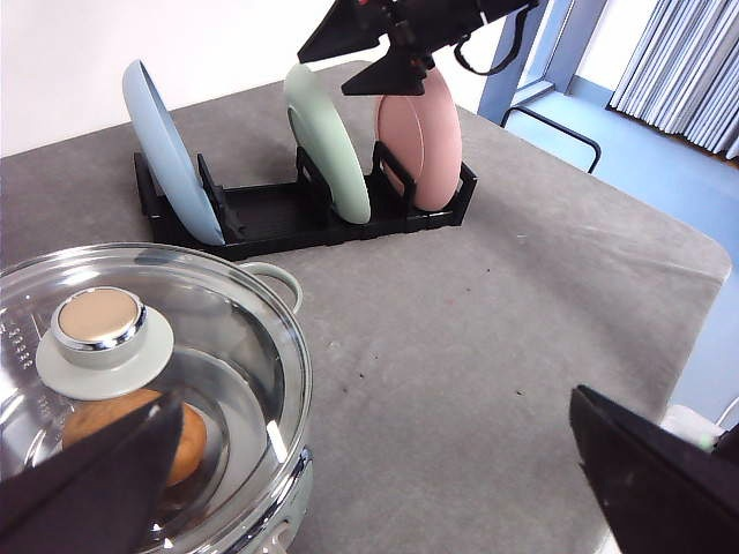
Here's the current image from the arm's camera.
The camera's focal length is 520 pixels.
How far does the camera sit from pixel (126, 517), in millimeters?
Approximately 94 millimeters.
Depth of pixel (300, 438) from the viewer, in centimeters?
31.7 centimeters, roughly.
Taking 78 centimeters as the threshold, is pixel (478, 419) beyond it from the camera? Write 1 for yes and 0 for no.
0
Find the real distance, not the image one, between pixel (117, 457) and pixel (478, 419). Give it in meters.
That's roughly 0.455 meters.
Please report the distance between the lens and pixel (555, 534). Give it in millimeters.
I'd say 444 millimeters.
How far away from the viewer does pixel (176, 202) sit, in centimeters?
That's 50.2 centimeters.
